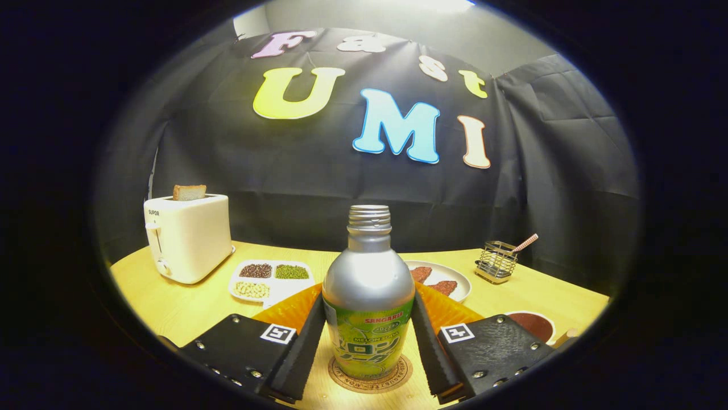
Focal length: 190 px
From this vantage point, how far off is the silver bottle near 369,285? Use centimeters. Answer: 9.8 centimeters
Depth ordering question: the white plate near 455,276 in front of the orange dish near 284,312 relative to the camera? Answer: No
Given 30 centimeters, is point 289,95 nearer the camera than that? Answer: No
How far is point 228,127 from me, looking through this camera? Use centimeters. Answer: 42.6 centimeters
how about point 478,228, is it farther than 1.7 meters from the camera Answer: No
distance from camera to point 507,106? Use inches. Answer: 29.5 inches
